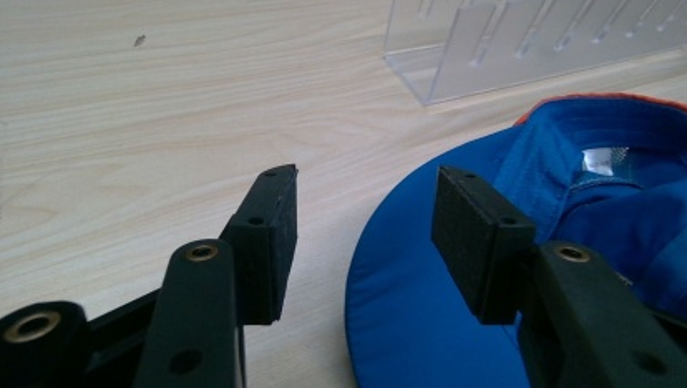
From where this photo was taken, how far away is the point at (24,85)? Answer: 21.7 cm
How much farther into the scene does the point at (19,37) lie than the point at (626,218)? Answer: 10.2 cm
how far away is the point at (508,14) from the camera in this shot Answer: 21.0 cm
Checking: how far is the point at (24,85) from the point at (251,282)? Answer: 23.7 cm
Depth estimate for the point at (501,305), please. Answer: 8.2 cm
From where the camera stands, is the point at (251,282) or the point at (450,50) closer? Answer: the point at (251,282)
